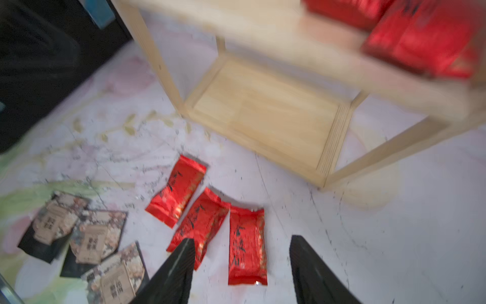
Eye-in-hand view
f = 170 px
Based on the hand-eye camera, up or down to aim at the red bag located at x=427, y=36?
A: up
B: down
A
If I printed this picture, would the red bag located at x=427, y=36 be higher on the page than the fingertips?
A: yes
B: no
A
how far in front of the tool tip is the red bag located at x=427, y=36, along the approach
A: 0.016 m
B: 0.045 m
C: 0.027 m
B
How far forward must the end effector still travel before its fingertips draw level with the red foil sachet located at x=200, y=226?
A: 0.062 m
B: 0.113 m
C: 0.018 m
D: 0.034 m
B
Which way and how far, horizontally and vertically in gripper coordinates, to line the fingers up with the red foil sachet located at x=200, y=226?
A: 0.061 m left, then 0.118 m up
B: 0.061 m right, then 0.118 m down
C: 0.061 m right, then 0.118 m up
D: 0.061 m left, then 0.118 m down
D
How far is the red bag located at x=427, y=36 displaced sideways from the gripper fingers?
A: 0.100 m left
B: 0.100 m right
B
